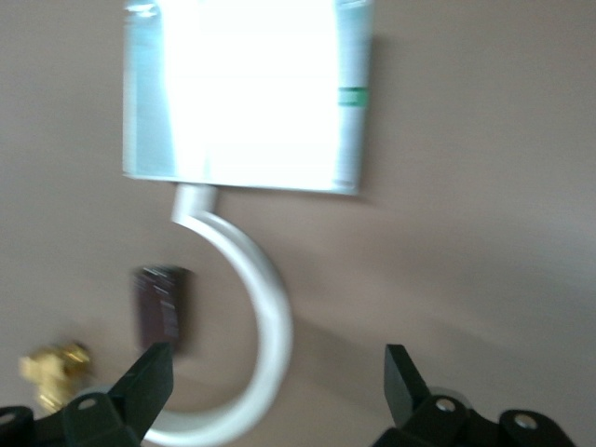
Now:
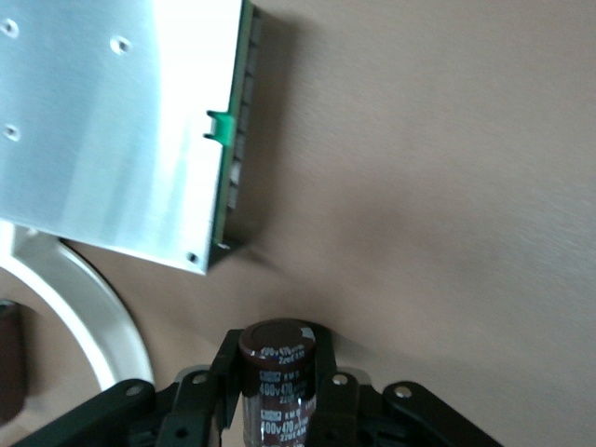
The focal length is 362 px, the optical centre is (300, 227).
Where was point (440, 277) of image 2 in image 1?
[496, 191]
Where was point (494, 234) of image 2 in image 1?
[528, 156]
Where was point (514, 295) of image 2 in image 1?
[549, 196]
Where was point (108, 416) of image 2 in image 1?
on the gripper
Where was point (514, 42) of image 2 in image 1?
[523, 32]
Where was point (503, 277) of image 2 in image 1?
[540, 184]
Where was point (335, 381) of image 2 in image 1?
on the gripper
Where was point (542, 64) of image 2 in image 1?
[543, 43]
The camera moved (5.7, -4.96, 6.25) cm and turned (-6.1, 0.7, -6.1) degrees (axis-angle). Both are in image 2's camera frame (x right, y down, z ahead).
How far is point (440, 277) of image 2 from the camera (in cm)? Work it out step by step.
Match in image 1: (496, 191)
Lens distortion: small
With the camera's turn undone = (496, 191) rotated by (6.1, -0.7, 6.1) degrees = (498, 173)
Parallax in y = 173 - 277 = -104 px
Pixels from centre = 173 - 227 = -54 px
Depth = (focal length × move down - pixels from centre × move ahead) / parallax = (362 × (-4.96) - (-54) × 6.25) / (-104) = (-1795.52 - (-337.5)) / (-104) = -1458.02 / (-104) = 14.0 cm
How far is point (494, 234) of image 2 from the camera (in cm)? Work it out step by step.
Match in image 1: (528, 156)
Lens distortion: small
With the camera's turn undone = (528, 156) rotated by (6.1, -0.7, 6.1) degrees = (535, 141)
Parallax in y = 141 - 234 = -93 px
Pixels from centre = 141 - 227 = -86 px
Depth = (focal length × move down - pixels from centre × move ahead) / parallax = (362 × (-4.96) - (-86) × 6.25) / (-93) = (-1795.52 - (-537.5)) / (-93) = -1258.02 / (-93) = 13.5 cm
